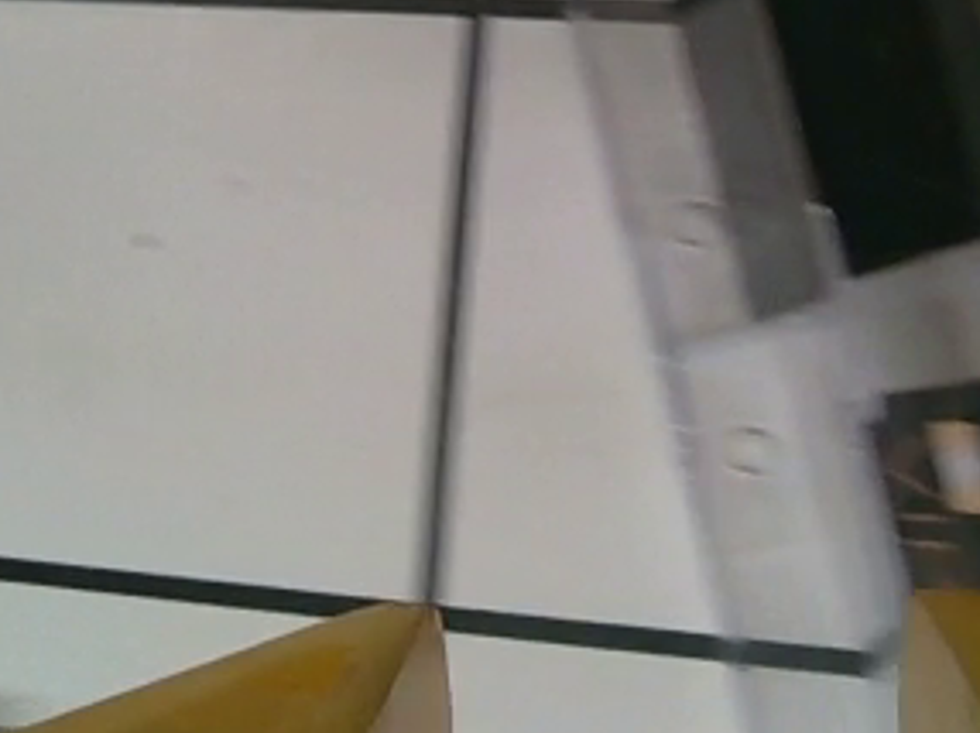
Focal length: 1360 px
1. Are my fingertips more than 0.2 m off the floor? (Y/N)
N
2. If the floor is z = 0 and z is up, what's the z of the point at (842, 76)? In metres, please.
Its height is 0.043 m.
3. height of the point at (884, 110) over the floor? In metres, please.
Its height is 0.048 m.
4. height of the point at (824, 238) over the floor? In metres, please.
It's 0.036 m up.
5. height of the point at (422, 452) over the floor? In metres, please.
It's 0.000 m up.
